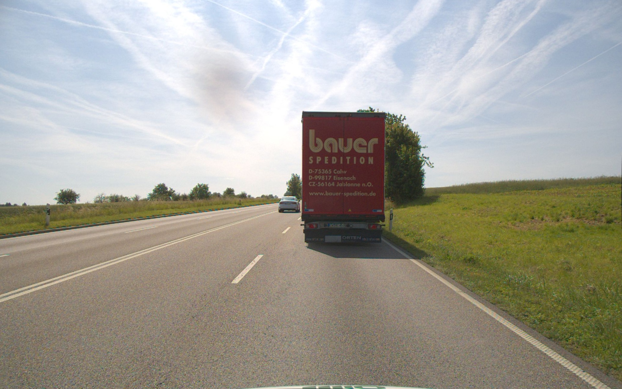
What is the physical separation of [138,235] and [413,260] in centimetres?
1174

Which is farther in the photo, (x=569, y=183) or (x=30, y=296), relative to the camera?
(x=569, y=183)

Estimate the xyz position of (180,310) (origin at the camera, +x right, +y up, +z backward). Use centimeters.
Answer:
(-179, -150, -691)

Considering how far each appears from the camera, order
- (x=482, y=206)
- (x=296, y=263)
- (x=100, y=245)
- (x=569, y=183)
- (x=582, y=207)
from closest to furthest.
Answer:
1. (x=296, y=263)
2. (x=100, y=245)
3. (x=582, y=207)
4. (x=482, y=206)
5. (x=569, y=183)

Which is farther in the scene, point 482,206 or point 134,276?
point 482,206

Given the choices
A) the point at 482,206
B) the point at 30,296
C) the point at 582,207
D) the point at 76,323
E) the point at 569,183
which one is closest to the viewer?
the point at 76,323

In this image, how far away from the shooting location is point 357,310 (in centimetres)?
700

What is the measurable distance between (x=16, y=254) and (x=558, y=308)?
42.0 ft

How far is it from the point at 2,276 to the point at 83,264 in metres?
1.77

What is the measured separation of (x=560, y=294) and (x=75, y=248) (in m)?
12.8

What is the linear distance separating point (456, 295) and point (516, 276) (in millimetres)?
2147

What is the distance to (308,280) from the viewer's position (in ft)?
31.1

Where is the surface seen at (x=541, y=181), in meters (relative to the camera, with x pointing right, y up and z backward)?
(26.40, 1.10, -61.13)

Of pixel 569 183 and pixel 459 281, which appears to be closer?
pixel 459 281

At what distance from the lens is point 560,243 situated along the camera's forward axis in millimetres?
15764

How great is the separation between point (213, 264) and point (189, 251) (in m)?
3.10

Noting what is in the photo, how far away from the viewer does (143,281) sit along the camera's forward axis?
30.1 feet

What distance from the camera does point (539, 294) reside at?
26.6 ft

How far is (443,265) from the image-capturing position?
11762 mm

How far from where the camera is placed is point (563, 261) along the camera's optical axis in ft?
40.4

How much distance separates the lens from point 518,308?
730 centimetres

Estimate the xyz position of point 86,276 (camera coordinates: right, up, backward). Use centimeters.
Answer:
(-428, -151, -977)

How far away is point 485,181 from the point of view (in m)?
66.3
